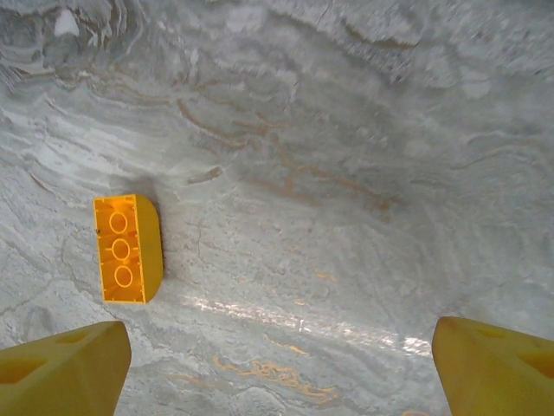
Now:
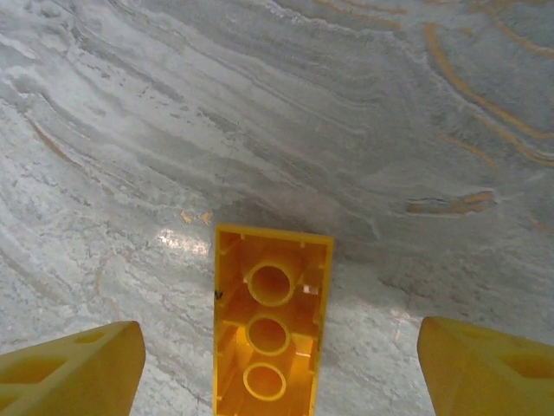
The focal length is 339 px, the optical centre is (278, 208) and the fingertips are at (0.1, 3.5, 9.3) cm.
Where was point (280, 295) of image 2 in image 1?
[122, 227]
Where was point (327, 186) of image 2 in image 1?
[155, 179]
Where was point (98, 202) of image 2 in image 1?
[60, 209]
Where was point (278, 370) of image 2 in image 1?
[128, 268]
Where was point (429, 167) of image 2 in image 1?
[192, 160]
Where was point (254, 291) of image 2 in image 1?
[112, 227]
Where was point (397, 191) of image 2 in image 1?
[182, 174]
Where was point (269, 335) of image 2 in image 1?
[122, 249]
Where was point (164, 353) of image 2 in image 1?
[96, 291]
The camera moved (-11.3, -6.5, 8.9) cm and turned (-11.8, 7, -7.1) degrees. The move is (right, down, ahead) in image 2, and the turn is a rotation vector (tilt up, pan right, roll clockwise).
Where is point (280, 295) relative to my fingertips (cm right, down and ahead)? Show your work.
Match in image 1: (122, 227)
Lens distortion: small
With the camera's turn undone = (122, 227) rotated by (11.8, -7, 7.1) degrees = (69, 132)
Parallax in x = 69 - 280 = -211 px
Pixels from centre = 69 - 278 = -209 px
Depth = (focal length * move right - pixels from centre * move ahead) / parallax = (339 * (-11.3) - (-209) * 8.9) / (-211) = (-3830.7 - (-1860.1)) / (-211) = -1970.6 / (-211) = 9.3 cm
Right of the camera = (x - centre x) * depth / focal length = (280 - 278) * 9.3 / 339 = 0.1 cm
Down from the camera = (y - centre y) * depth / focal length = (295 - 208) * 9.3 / 339 = 2.4 cm
From the fingertips = (right, down, depth) - fingertips = (0.1, 2.4, 9.3) - (0.1, 3.5, 9.3) = (0.0, -1.1, 0.0) cm
If I closed now, would that point be between the fingertips? maybe
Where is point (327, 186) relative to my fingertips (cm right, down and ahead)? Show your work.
Match in image 1: (155, 179)
Lens distortion: small
With the camera's turn undone = (155, 179) rotated by (11.8, -7, 7.1) degrees = (108, 83)
Parallax in x = 108 - 327 = -219 px
Pixels from centre = 108 - 278 = -170 px
Depth = (focal length * move right - pixels from centre * move ahead) / parallax = (339 * (-11.3) - (-170) * 8.9) / (-219) = (-3830.7 - (-1513)) / (-219) = -2317.7 / (-219) = 10.6 cm
Right of the camera = (x - centre x) * depth / focal length = (327 - 278) * 10.6 / 339 = 1.5 cm
Down from the camera = (y - centre y) * depth / focal length = (186 - 208) * 10.6 / 339 = -0.7 cm
From the fingertips = (right, down, depth) - fingertips = (1.5, -0.7, 10.6) - (0.1, 3.5, 9.3) = (1.4, -4.2, 1.3) cm
If I closed now, would that point be between the fingertips? no
